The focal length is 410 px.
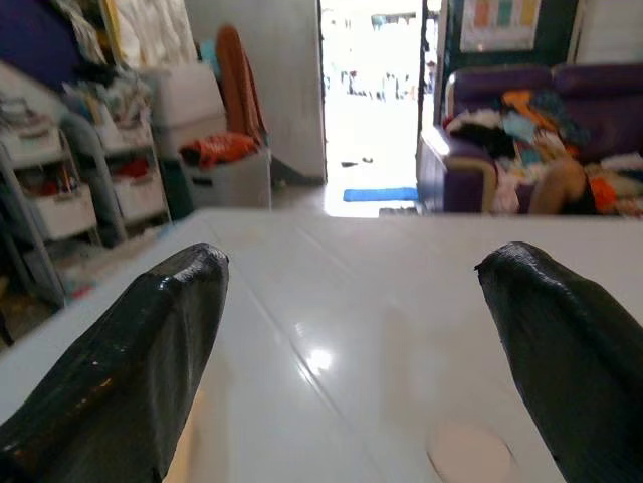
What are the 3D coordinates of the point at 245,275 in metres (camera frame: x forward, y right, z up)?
(0.449, -0.084, -0.042)

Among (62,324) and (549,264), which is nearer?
(549,264)

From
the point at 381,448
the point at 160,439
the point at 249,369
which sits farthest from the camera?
the point at 249,369

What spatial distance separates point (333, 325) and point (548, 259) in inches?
11.34

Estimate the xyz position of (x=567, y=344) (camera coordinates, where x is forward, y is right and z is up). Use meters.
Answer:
(0.070, 0.043, -0.019)

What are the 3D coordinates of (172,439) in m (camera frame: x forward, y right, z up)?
(0.073, -0.027, -0.036)

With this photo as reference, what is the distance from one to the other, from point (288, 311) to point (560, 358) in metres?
0.325

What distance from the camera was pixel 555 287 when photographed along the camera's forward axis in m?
0.075

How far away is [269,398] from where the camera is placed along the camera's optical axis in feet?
0.952

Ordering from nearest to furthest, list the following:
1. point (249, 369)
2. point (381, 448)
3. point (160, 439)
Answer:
point (160, 439)
point (381, 448)
point (249, 369)

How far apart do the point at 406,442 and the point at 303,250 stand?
11.06 inches

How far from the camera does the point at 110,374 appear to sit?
0.058 metres

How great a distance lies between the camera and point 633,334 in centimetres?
6.3

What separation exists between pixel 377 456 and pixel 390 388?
2.20 inches

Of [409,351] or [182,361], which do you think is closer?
[182,361]

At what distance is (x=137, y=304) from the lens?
0.069 m

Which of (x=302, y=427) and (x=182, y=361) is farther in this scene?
(x=302, y=427)

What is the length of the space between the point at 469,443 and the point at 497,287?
7.78 inches

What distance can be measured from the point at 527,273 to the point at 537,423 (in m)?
0.030

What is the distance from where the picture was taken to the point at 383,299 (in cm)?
39.5

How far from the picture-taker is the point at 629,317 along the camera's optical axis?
0.220 feet

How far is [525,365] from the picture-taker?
8.4cm

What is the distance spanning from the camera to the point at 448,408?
27.4 centimetres
